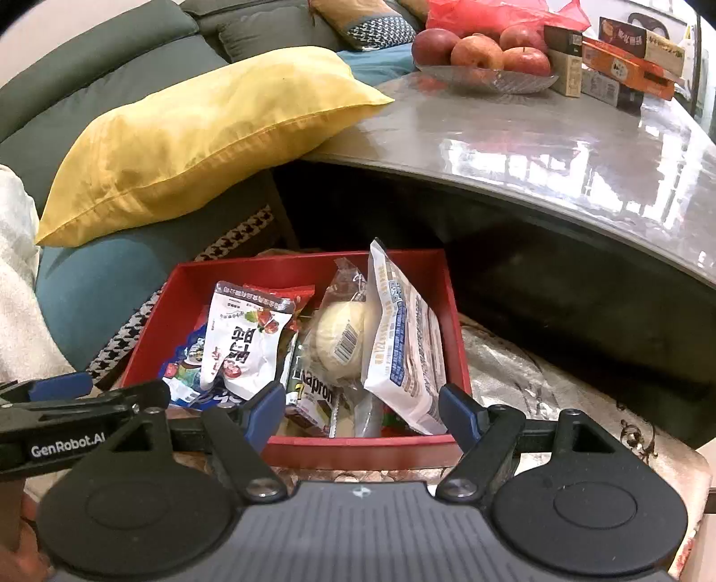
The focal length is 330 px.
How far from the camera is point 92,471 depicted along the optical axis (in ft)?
0.157

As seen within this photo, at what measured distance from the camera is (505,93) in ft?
1.229

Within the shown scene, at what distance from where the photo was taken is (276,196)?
0.415 meters

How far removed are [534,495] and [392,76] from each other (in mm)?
704

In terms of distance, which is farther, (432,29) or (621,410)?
(432,29)

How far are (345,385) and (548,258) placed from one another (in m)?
0.184

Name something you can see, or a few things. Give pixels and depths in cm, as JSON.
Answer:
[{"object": "red box", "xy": [452, 314], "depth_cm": 25.1}, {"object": "glossy grey table", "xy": [560, 139], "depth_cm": 26.4}, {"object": "tall white-and-blue pack", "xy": [403, 340], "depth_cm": 20.5}]

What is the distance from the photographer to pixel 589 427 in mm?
73

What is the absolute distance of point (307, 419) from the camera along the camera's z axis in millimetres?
230

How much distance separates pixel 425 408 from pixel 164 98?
1.478ft

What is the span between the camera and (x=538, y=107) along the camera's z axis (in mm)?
342

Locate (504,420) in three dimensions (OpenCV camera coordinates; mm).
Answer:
(42, 32, 87)

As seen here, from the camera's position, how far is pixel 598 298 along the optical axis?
0.211 meters

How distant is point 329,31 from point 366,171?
3.875 feet

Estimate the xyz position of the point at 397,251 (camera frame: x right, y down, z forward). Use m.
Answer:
(0.038, -0.057, 0.316)

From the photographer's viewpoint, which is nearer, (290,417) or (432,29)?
(290,417)

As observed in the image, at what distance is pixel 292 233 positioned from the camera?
46.5 centimetres

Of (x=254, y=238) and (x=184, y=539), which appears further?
(x=254, y=238)
